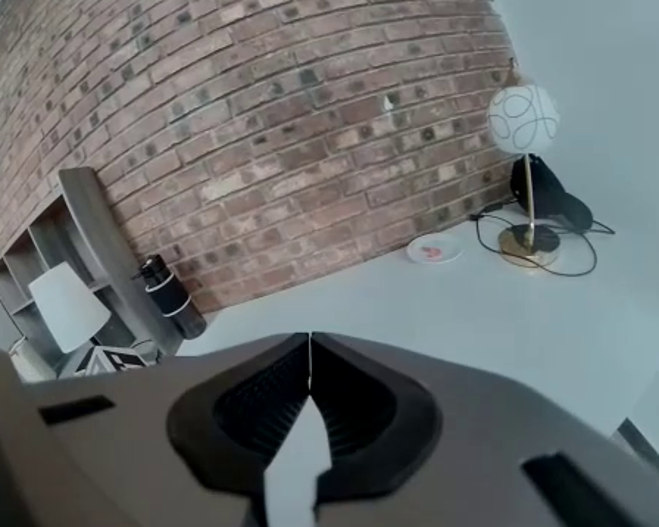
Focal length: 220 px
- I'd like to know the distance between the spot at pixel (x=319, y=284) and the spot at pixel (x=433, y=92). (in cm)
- 62.0 cm
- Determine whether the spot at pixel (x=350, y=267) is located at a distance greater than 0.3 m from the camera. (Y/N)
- Y
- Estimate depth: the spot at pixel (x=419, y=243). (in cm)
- 62.0 cm
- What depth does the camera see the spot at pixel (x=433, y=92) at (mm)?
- 465 mm
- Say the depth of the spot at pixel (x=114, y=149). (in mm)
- 403 mm
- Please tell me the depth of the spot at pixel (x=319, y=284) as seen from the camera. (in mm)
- 636 mm
